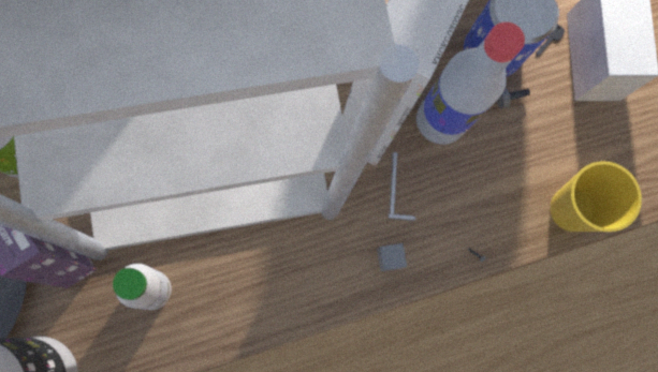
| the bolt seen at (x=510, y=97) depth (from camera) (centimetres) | 80.2 |
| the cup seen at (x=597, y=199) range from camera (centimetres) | 78.4 |
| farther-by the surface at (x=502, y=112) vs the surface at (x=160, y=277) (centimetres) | 12.7 |
